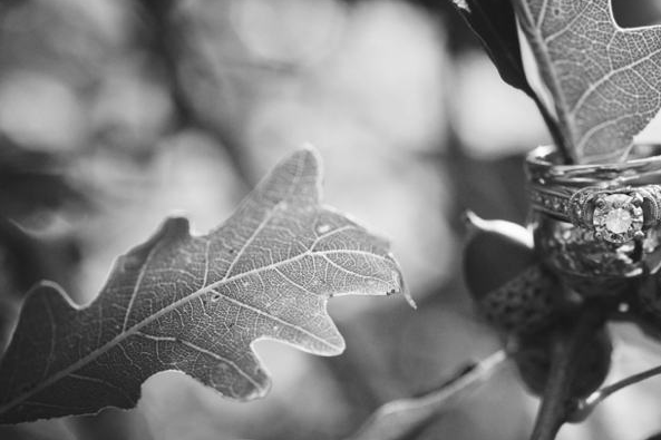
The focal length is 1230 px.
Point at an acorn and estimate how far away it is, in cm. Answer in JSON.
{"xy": [508, 277], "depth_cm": 14.0}
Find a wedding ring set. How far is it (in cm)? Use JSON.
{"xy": [622, 211], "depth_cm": 12.5}
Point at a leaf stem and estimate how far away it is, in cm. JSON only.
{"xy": [616, 387], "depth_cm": 13.2}
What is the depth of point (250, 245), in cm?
12.8
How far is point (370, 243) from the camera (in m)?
0.127
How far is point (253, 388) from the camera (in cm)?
13.0
